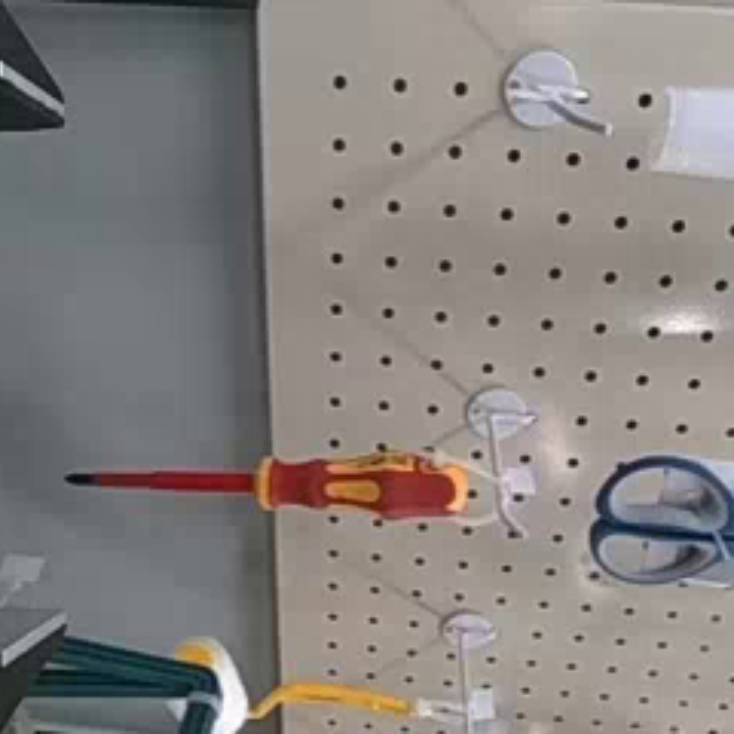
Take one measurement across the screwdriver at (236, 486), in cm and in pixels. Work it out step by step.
Physical size ≈ 19.6 cm
Endpoints: (74, 486), (466, 486)
Apparent size = 466 - 74 = 392 px
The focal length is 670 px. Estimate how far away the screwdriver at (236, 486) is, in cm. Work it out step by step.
Distance = focal length × physical size / apparent size = 670 × 19.6 / 392 = 33.5 cm
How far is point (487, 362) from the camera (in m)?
0.38
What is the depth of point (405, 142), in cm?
32.7
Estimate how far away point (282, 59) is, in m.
0.32
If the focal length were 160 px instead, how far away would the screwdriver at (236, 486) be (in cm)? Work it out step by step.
Distance = focal length × physical size / apparent size = 160 × 19.6 / 392 = 8.0 cm
